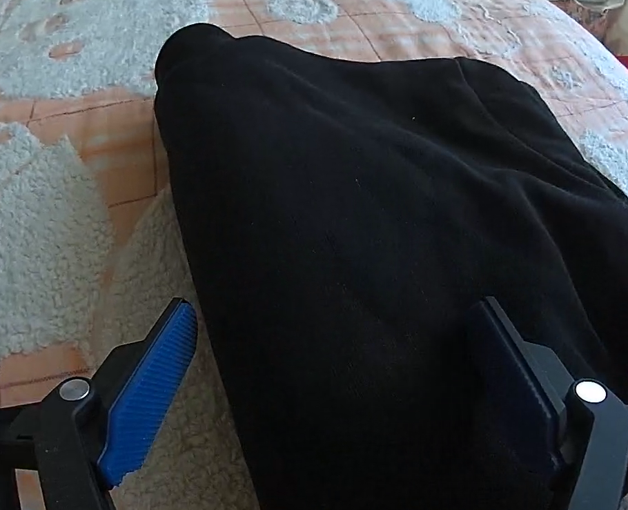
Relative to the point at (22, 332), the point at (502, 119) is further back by 0.034 meters.
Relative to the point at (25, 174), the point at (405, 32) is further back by 0.126 meters.
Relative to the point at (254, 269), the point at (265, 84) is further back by 0.041 meters.
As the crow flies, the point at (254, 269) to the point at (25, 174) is 0.154 meters.
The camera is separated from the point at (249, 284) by 0.127 meters.
